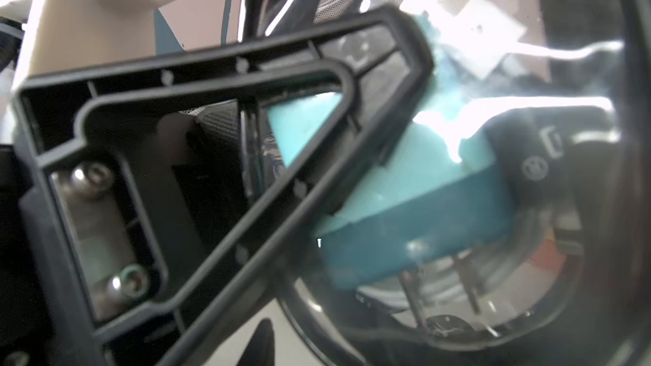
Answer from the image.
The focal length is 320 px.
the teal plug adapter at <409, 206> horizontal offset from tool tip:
Right: 16 mm
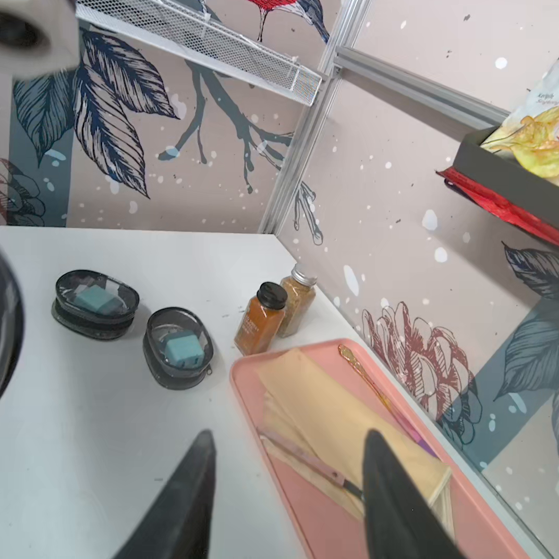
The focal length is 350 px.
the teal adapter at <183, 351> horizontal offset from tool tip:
Left: 137 mm
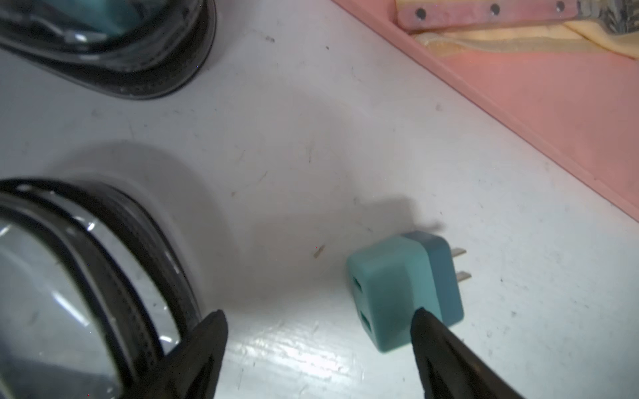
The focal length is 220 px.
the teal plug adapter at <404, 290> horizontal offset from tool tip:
Right: 39 mm
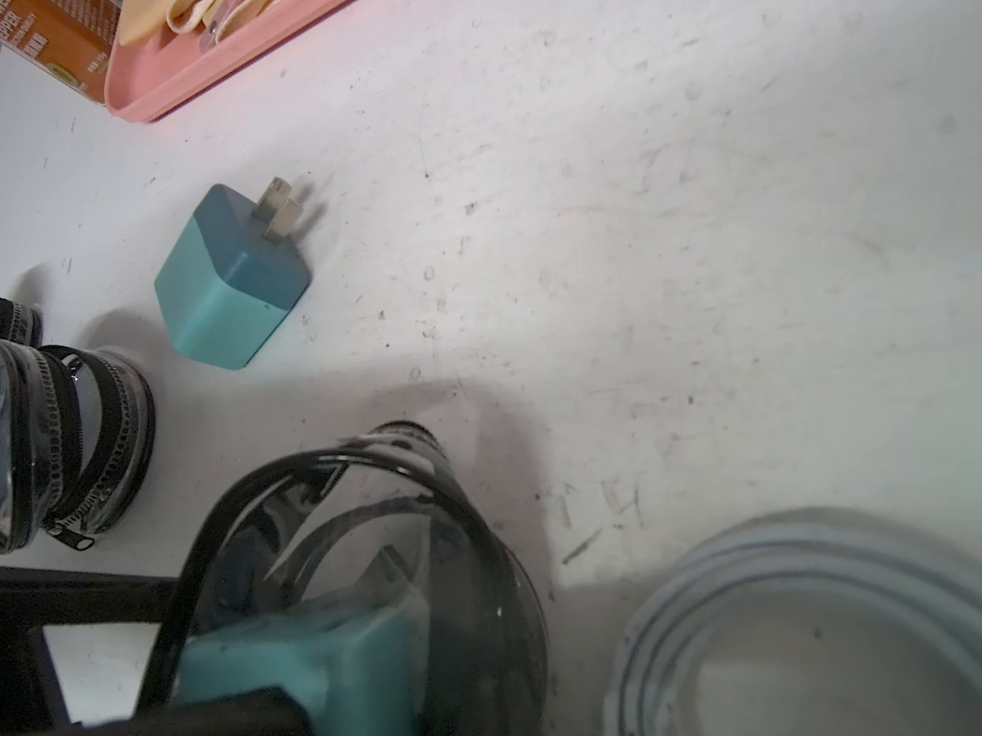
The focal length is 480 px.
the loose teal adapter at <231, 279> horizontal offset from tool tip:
Left: 86 mm
